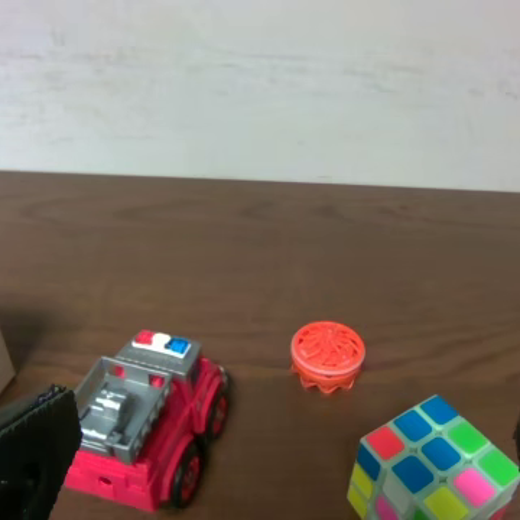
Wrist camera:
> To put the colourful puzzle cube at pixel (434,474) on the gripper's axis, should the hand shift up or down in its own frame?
The gripper should go down.
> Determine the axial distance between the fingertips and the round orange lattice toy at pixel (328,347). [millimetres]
It's 200mm.
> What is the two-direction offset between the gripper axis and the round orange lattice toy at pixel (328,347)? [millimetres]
Go 23mm to the right and 121mm down.
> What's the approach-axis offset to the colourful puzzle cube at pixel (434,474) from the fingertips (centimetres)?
8.3cm ahead.
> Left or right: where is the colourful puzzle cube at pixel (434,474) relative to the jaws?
I'm going with right.
